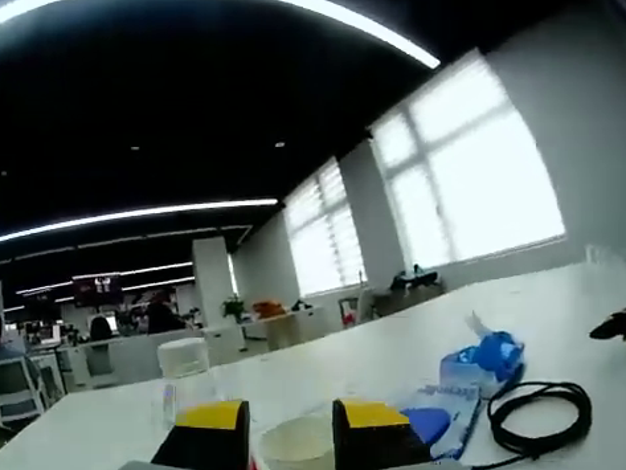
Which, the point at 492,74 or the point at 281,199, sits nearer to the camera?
the point at 492,74

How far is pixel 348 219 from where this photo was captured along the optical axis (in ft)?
12.58

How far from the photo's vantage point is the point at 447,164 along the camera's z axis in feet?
8.13

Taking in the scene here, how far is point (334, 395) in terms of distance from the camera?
449mm

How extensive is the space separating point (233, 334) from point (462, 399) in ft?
10.56

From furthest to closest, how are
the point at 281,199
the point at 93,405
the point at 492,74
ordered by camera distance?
1. the point at 281,199
2. the point at 492,74
3. the point at 93,405

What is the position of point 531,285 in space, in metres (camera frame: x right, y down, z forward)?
(0.983, 0.184, 0.959)

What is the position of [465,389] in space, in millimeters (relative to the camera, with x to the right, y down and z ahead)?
(202, 192, 283)

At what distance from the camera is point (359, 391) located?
17.30 inches

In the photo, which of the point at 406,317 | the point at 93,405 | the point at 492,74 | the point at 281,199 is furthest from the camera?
the point at 281,199

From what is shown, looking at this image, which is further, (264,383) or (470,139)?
(470,139)

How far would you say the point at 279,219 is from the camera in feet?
18.35

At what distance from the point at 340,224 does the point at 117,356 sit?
331.2cm

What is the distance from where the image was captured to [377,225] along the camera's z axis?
10.924 feet

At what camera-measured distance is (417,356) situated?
553 mm

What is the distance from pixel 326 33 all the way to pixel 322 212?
2710 mm

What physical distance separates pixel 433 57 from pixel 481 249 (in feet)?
5.83

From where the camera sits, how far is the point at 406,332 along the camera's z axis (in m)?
0.82

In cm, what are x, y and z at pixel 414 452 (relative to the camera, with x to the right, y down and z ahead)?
(3.1, 6.0, 5.8)

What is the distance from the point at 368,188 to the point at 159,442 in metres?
3.40

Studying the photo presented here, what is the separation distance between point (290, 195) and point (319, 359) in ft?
15.13

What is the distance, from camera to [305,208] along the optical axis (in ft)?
15.69

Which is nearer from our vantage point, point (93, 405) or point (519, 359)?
point (519, 359)
